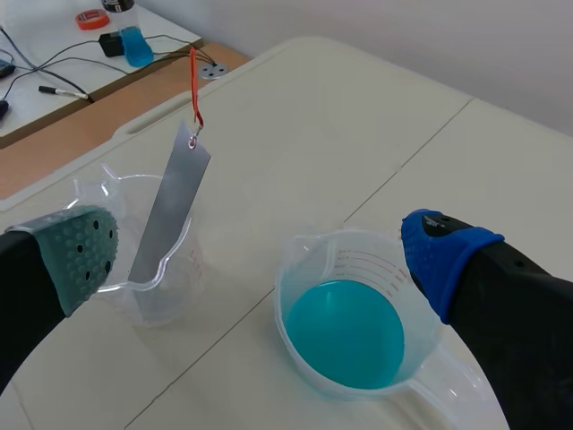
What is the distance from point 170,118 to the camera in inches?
16.23

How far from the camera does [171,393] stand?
240 mm

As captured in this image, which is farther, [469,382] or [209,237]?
[209,237]

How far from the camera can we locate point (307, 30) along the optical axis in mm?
710

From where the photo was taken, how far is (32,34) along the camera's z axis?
0.991 metres

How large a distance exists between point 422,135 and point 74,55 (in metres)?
0.947

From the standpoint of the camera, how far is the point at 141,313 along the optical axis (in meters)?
0.243

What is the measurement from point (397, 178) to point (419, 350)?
0.609 ft

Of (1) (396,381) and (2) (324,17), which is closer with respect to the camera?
(1) (396,381)

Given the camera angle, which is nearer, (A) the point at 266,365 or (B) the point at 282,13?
(A) the point at 266,365

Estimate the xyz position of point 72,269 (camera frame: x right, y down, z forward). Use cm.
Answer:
(-5.8, 1.5, 9.2)

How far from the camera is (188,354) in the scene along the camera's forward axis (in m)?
0.255

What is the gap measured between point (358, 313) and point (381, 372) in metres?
0.039

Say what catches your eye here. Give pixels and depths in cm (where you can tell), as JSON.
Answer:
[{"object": "clear beaker", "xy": [133, 296]}, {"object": "metal plate", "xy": [170, 210], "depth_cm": 22.2}, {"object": "blue solution", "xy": [346, 332], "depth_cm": 24.0}, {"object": "orange handle", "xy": [194, 86]}]

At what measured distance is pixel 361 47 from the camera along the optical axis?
64.7 cm

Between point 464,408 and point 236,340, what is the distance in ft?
0.526

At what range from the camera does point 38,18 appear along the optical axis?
1050mm

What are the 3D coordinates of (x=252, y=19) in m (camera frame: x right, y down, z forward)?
(-0.090, -0.445, 0.799)
